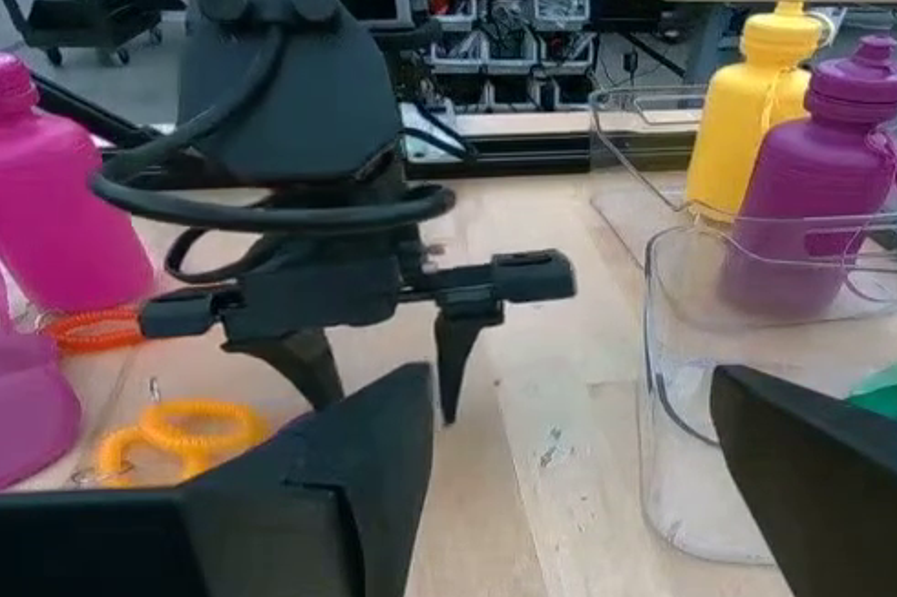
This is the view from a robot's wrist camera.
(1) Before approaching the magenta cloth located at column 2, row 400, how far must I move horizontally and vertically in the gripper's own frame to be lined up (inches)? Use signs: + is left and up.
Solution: [+11, -4]
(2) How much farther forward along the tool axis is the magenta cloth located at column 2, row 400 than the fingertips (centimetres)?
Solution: 18
